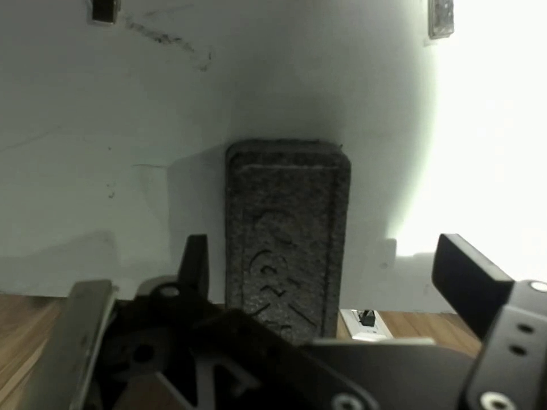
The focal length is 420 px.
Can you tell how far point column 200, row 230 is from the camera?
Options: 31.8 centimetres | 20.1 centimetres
20.1 centimetres
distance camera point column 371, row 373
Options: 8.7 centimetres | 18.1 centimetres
8.7 centimetres
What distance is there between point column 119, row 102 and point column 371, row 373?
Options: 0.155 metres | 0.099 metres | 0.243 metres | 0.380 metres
0.155 metres
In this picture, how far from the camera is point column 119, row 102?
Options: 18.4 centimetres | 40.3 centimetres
18.4 centimetres
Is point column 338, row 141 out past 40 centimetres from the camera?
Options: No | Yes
No
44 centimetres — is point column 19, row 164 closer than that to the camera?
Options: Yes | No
Yes
